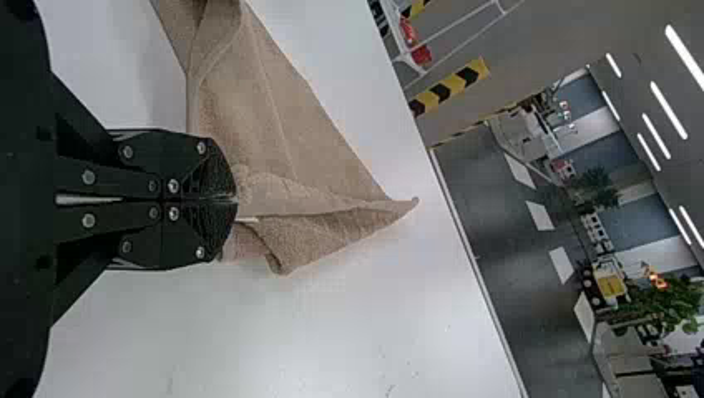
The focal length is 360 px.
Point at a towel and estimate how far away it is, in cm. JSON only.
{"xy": [274, 140], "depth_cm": 34.2}
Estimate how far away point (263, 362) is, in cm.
25.8
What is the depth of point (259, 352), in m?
0.259
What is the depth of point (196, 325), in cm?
23.5
